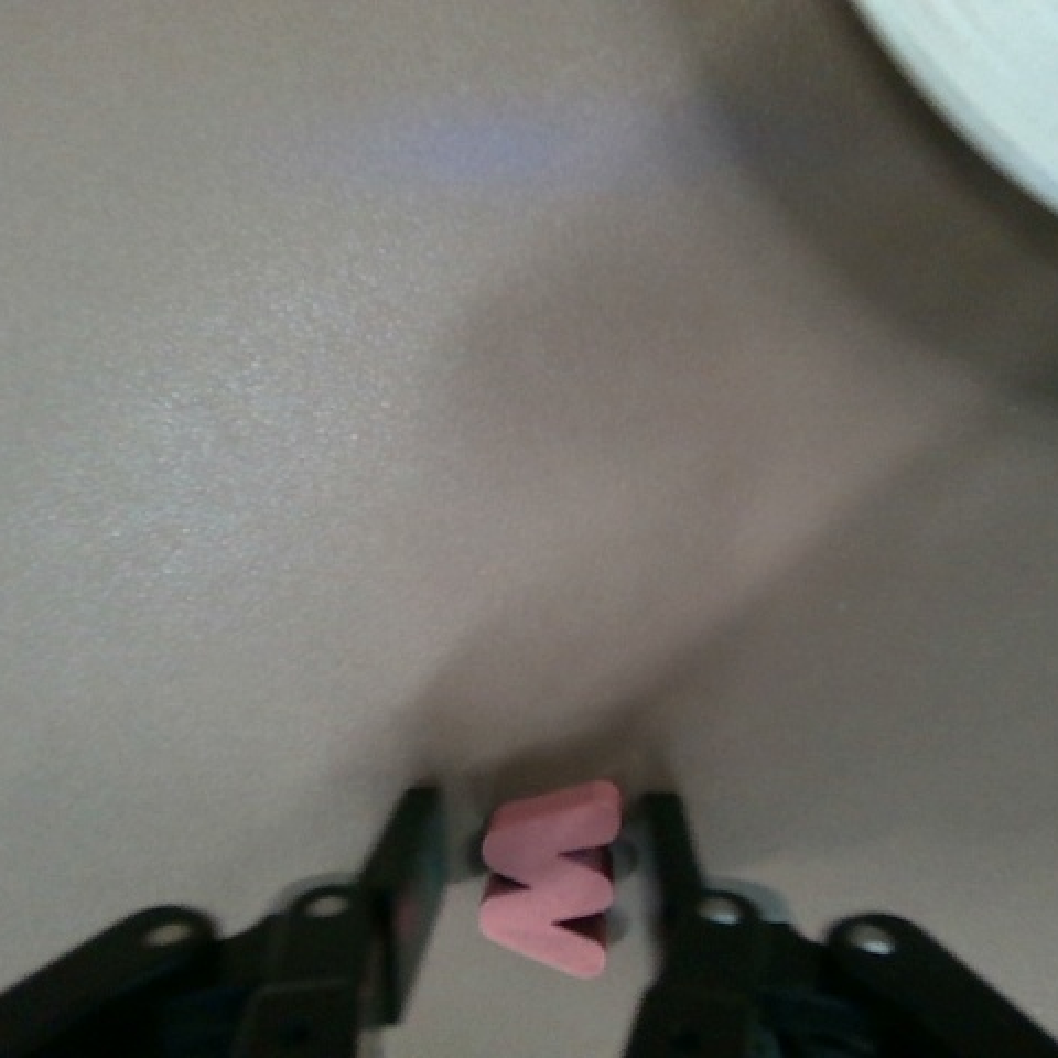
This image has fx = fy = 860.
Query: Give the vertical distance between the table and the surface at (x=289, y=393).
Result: 0 millimetres
